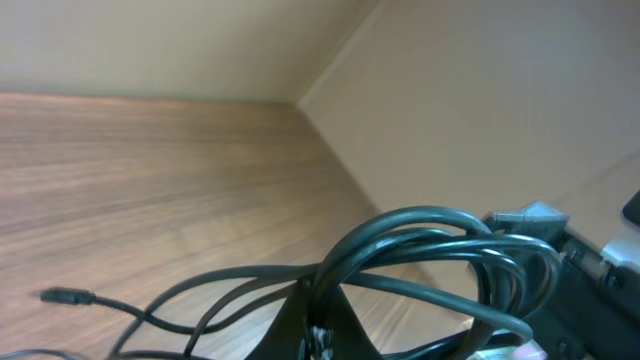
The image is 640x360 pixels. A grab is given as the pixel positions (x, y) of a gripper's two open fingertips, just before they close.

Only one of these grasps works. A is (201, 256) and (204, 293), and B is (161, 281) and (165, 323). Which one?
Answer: B

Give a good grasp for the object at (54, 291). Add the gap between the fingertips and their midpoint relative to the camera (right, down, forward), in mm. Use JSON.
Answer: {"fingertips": [[126, 299], [170, 320]], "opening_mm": 56, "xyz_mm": [-206, 155, 386]}

